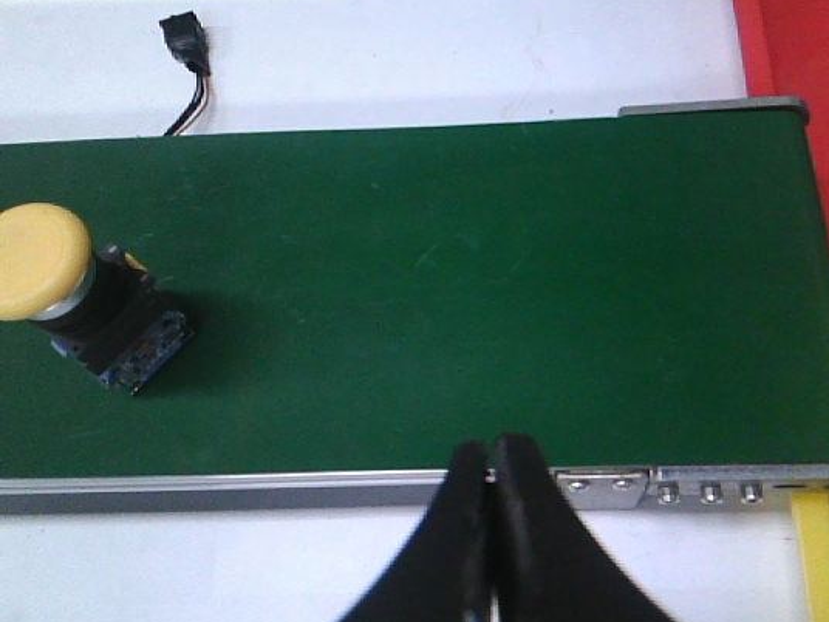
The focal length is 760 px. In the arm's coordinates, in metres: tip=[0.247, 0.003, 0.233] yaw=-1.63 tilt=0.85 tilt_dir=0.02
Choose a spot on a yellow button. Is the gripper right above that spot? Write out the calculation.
Yellow button: at (47, 246)
Going straight down, the gripper lands at: (552, 605)
Error right in the image: about -0.143 m
Error up in the image: about 0.095 m
Image right, in the arm's axes = (cos(yaw), sin(yaw)) = (cos(-1.63), sin(-1.63)) = (-0.059, -0.998)
Image up, in the arm's axes = (-sin(yaw), cos(yaw)) = (0.998, -0.059)
Move = error right * image right + error up * image up = -0.143 * (-0.059, -0.998) + 0.095 * (0.998, -0.059) = (0.103, 0.137) m
New position = tip + move = (0.247, 0.003) + (0.103, 0.137) = (0.350, 0.140) m
Length of the move = sqrt(0.103^2 + 0.137^2) = 0.171 m
Lined up (within 0.02 m)? 0.171 >= 0.02, so no
